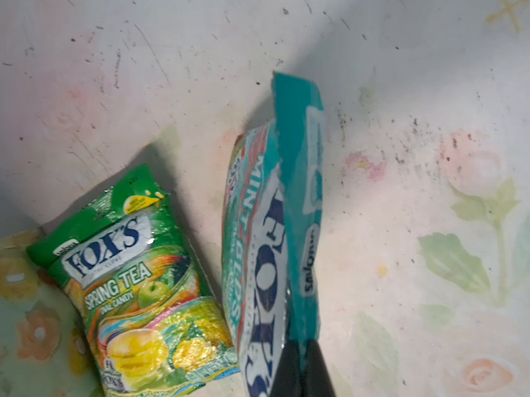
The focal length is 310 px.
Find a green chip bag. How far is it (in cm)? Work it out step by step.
Location: (117, 257)
Edge pixels: (87, 205), (188, 392)
Apparent size = sqrt((188 - 87)^2 + (392 - 205)^2) = 213 px
Physical size: about 15.3 cm
Distance from the camera = focal length * physical size / apparent size = 310 * 15.3 / 213 = 22.3 cm
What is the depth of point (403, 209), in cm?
21.2
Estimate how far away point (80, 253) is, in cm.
23.6
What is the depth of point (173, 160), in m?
0.24
